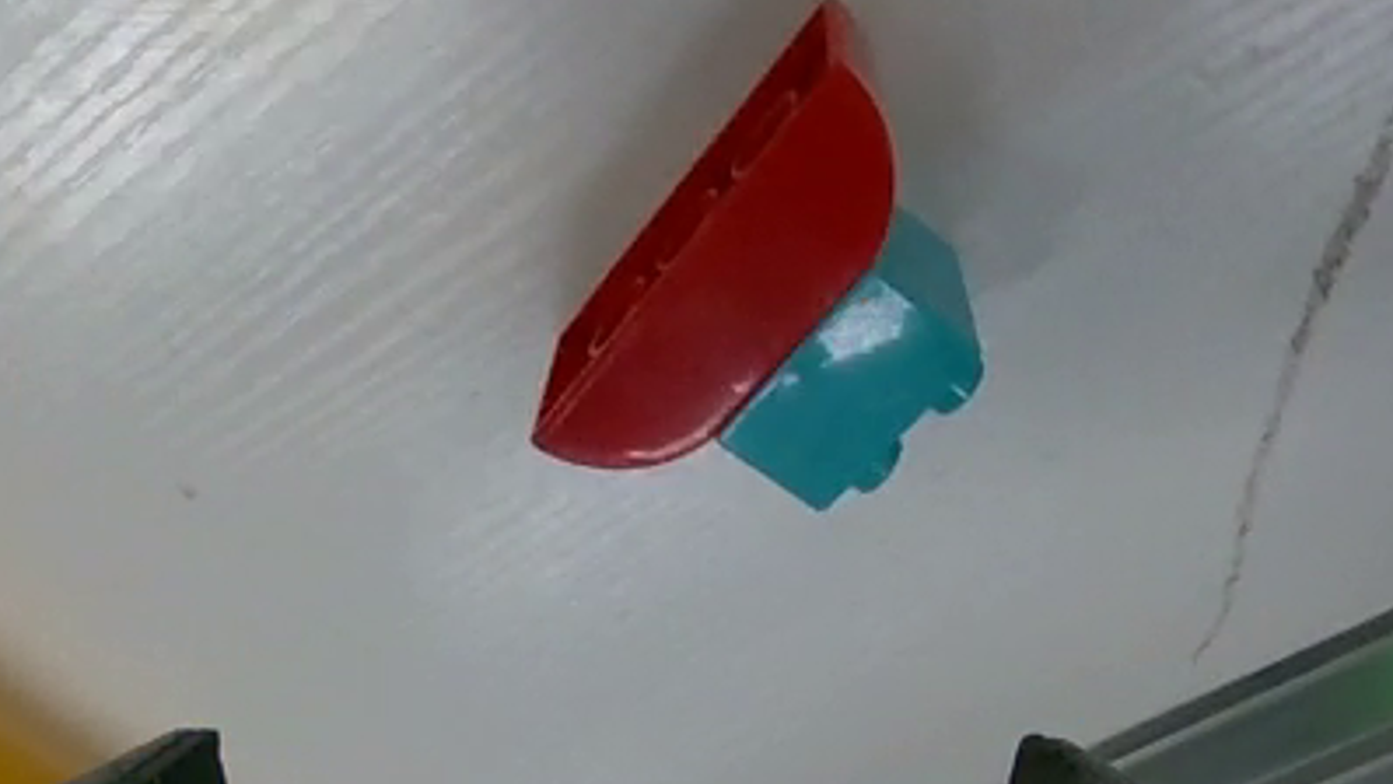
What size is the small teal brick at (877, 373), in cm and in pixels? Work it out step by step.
Actual size ≈ 3.8 cm
Edge pixels: (788, 488), (961, 268)
Size in pixels = √((961 - 788)² + (488 - 268)²) = 280 px
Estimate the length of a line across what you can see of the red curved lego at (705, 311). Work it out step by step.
Actual size ≈ 5.9 cm
Edge pixels: (586, 463), (875, 98)
Size in pixels = √((875 - 586)² + (463 - 98)²) = 466 px
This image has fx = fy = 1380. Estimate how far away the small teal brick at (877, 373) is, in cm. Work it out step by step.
Depth = focal length × actual size / size in pixels = 1380 × 3.8 / 280 = 18.7 cm
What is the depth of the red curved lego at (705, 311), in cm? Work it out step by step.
Depth = focal length × actual size / size in pixels = 1380 × 5.9 / 466 = 17.5 cm
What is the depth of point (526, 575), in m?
0.237
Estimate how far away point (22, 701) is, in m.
0.262
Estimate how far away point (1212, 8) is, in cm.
17.5
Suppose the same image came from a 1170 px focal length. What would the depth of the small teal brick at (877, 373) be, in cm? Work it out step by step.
Depth = focal length × actual size / size in pixels = 1170 × 3.8 / 280 = 15.9 cm
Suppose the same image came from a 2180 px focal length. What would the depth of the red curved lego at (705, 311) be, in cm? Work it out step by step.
Depth = focal length × actual size / size in pixels = 2180 × 5.9 / 466 = 27.6 cm
